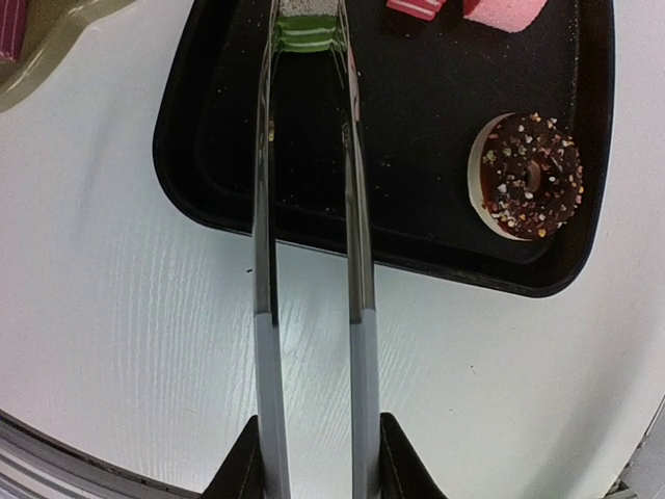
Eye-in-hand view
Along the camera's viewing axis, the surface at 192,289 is 18.1 cm out.
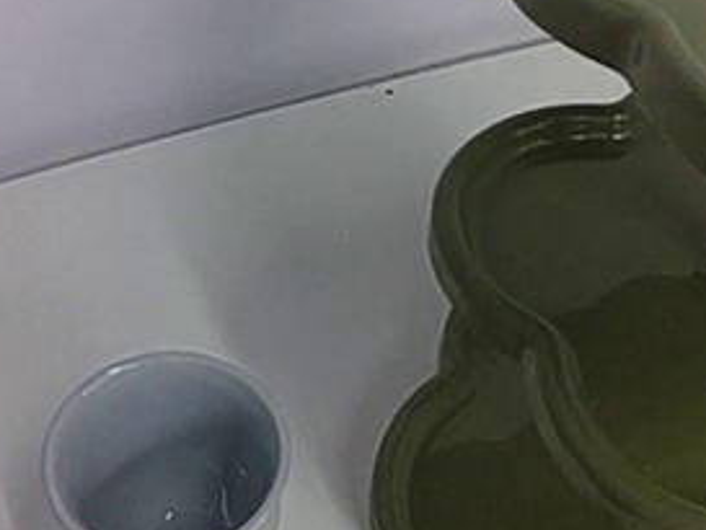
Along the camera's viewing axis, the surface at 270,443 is 30.8 cm out.
